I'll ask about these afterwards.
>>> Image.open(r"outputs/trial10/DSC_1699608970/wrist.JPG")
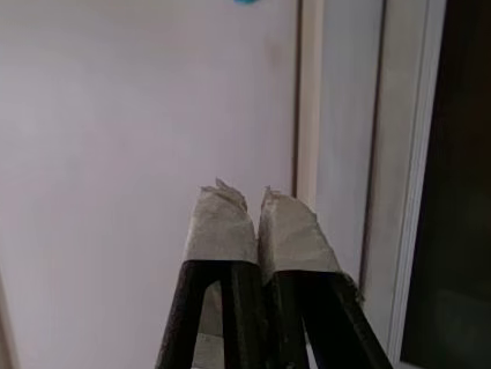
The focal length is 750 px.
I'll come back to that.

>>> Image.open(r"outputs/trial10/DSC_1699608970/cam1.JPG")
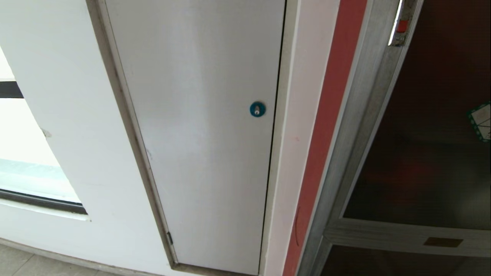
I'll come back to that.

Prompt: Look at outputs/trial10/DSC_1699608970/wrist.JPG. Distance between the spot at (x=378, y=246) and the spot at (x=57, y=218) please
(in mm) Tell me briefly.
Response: Around 604 millimetres, point to point.

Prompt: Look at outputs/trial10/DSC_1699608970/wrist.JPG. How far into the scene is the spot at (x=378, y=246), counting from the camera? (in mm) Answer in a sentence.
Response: Its depth is about 526 millimetres.

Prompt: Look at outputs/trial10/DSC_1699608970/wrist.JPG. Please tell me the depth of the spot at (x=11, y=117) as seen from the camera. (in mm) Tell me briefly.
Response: Approximately 979 millimetres.

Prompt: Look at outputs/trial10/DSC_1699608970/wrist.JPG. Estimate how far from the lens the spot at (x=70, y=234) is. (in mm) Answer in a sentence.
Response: That's 1017 millimetres.

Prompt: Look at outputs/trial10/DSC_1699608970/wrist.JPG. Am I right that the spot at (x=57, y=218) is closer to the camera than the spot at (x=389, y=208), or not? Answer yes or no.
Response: no

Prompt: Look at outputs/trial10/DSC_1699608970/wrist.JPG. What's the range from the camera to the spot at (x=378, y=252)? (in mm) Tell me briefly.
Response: Somewhere near 528 millimetres.

